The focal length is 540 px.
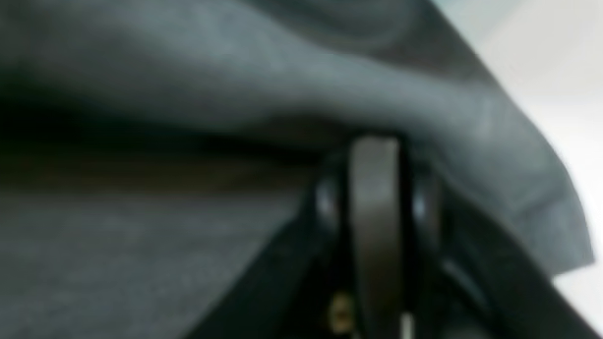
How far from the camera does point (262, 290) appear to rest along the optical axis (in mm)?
79

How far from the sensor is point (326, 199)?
9.4cm

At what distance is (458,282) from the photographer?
0.262ft

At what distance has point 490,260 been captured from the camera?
0.078 m

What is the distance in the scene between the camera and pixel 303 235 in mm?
92

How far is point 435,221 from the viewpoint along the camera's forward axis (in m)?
0.088

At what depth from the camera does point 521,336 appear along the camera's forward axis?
6.3 cm

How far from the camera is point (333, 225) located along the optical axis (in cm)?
9.2
